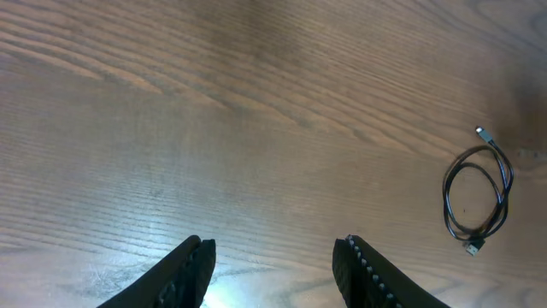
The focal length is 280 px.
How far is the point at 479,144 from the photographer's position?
433mm

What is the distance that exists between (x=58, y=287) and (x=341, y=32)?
0.44 metres

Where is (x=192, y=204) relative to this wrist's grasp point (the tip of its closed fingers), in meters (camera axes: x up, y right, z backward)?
(-0.023, -0.095, -0.223)

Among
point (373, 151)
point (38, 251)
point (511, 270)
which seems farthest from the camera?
point (511, 270)

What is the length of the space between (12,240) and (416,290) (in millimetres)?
366

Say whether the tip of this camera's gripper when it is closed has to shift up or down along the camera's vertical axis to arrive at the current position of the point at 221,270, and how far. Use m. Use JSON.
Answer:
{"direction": "down", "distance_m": 0.105}

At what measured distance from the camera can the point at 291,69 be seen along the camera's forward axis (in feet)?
1.14

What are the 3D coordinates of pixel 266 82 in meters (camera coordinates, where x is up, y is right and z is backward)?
(0.088, -0.012, -0.339)

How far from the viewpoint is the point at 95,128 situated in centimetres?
29.0

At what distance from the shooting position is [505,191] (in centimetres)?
45.0

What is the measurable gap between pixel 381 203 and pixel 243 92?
24.0cm

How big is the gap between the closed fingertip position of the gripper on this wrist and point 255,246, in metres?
0.26

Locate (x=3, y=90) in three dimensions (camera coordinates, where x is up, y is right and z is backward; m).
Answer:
(0.063, -0.265, -0.268)

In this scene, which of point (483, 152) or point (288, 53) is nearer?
point (288, 53)

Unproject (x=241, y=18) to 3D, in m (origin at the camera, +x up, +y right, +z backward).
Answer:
(0.162, -0.041, -0.329)

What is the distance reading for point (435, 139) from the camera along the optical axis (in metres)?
0.41

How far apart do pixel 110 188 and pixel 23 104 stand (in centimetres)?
11.5

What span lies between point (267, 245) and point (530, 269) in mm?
470

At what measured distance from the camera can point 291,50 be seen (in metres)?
0.35

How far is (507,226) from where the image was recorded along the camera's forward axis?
45.3 centimetres

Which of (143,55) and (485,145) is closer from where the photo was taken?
(143,55)

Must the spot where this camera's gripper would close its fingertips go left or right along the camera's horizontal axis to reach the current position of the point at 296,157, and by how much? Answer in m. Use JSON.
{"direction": "right", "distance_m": 0.026}

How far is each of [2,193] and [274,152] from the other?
0.28m

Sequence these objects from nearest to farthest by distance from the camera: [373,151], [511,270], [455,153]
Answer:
[373,151] → [455,153] → [511,270]

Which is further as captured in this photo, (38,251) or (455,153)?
(455,153)

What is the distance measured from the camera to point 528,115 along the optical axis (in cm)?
46.1

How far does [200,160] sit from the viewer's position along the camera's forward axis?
1.048ft
